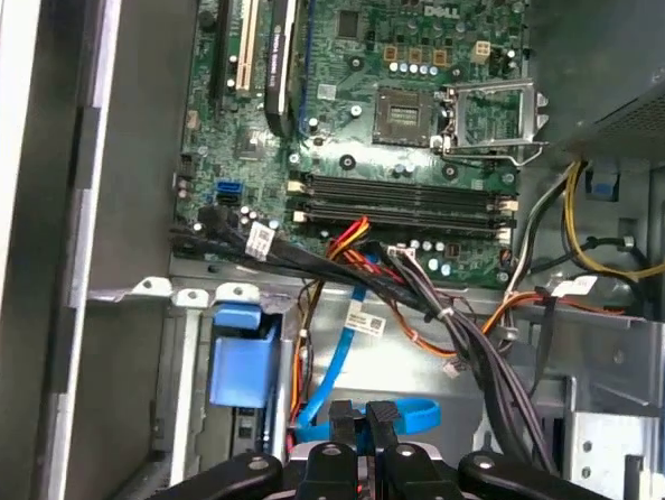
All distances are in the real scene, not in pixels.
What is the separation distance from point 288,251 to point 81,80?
0.124m

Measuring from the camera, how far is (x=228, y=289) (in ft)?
0.571

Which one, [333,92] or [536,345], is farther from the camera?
[333,92]

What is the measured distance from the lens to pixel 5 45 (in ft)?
0.536

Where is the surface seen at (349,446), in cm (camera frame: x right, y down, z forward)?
(0.5, 5.3, 12.0)

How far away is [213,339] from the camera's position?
0.582 ft

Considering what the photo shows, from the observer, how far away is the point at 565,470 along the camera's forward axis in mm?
174

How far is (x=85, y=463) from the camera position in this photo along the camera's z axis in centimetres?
20.7

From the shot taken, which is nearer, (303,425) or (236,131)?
(303,425)

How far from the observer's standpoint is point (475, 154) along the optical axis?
1.063 ft

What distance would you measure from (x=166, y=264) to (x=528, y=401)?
0.243 meters

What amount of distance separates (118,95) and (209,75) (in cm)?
13.7

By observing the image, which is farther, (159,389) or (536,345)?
(159,389)

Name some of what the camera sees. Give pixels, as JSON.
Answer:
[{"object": "blue wire", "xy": [419, 413]}]

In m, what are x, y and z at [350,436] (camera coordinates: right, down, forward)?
(0.005, 0.055, 0.131)

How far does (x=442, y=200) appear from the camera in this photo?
314 mm

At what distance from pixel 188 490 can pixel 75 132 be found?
0.134 metres

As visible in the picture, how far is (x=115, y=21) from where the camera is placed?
170 millimetres
